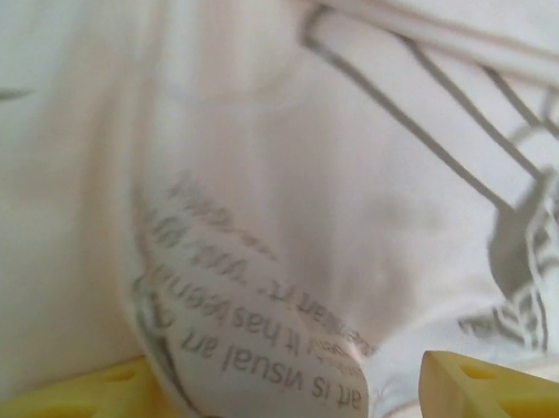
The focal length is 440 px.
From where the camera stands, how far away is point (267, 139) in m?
0.084

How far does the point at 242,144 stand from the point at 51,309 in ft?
0.151

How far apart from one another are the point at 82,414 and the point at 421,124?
3.41 inches

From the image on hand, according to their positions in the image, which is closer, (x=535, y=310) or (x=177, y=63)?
(x=177, y=63)

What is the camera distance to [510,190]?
0.364 feet

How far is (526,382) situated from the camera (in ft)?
0.238

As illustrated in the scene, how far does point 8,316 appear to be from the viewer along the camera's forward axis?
0.077 meters

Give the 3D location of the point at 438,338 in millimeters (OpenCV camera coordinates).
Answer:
(45, 37, 120)

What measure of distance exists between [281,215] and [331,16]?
0.129 feet

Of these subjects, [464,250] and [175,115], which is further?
[464,250]

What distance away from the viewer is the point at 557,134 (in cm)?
11.0

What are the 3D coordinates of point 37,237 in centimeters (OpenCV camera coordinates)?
(-4.2, 0.5, 7.5)

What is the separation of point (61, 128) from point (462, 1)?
81mm

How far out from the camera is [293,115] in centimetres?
8.4

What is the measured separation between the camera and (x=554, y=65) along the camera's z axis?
102 mm

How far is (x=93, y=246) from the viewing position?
78 millimetres

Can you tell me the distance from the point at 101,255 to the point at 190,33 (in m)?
0.042

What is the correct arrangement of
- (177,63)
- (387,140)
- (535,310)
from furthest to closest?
1. (535,310)
2. (387,140)
3. (177,63)

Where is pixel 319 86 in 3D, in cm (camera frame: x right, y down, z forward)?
(0.8, -2.4, 8.4)

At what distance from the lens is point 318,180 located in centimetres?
9.0

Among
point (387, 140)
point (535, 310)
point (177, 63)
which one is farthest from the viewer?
point (535, 310)

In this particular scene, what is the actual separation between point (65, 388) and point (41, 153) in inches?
1.59
